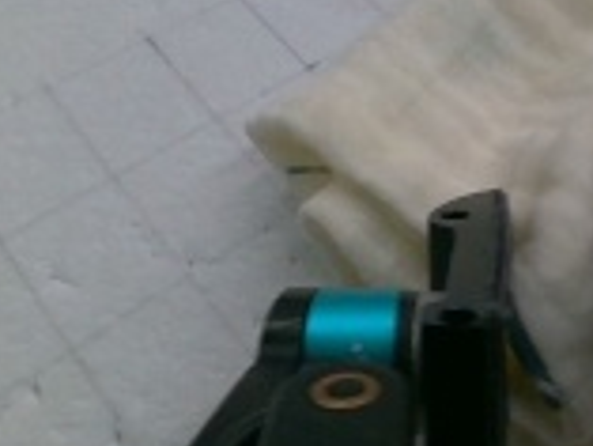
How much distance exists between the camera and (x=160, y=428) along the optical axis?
0.124 m

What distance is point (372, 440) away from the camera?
6.3 centimetres

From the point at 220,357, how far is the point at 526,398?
53 mm

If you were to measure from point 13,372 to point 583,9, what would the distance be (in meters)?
0.098

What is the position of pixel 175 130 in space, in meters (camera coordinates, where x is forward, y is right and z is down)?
(0.152, -0.020, -0.016)

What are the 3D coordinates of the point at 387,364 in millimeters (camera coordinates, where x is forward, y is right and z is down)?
(78, 9, 13)

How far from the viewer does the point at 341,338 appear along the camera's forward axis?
7.9cm

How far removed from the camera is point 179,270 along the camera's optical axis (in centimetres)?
13.7

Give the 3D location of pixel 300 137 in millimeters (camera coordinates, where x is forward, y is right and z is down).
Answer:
(111, 1, -11)

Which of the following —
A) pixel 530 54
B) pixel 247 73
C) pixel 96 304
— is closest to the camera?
pixel 530 54

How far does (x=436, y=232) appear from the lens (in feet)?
0.292

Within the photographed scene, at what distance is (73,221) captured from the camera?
144 mm

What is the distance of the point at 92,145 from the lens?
0.497 feet

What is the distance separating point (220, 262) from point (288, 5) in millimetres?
57

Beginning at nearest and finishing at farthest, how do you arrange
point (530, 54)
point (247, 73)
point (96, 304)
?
point (530, 54) → point (96, 304) → point (247, 73)

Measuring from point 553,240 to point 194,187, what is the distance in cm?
7.0

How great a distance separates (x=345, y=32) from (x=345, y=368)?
0.334 ft

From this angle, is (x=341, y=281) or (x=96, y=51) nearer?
(x=341, y=281)

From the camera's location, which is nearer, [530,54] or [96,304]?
[530,54]

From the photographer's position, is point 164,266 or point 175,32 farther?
point 175,32

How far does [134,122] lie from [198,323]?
41 mm

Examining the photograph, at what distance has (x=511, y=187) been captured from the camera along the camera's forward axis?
99mm

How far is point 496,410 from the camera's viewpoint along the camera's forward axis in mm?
71
